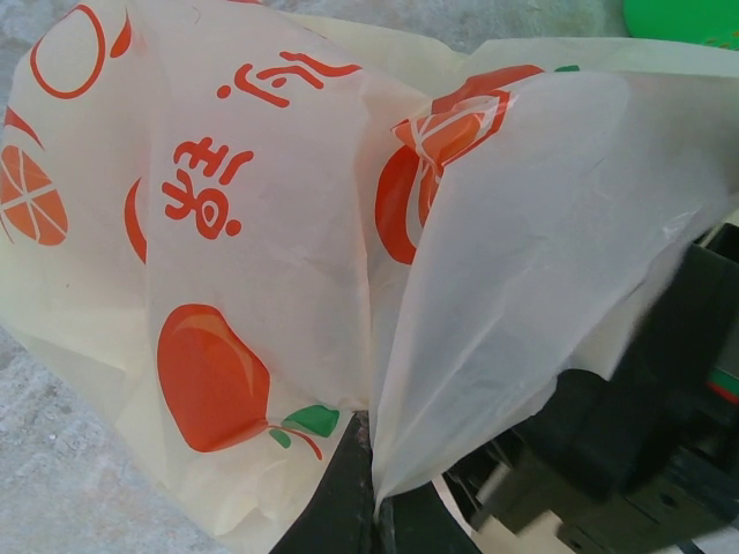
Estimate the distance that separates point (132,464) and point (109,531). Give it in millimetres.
39
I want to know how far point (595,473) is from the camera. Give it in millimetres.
77
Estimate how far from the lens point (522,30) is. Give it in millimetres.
270
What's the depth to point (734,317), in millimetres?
92
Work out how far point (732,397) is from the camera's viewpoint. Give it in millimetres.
81
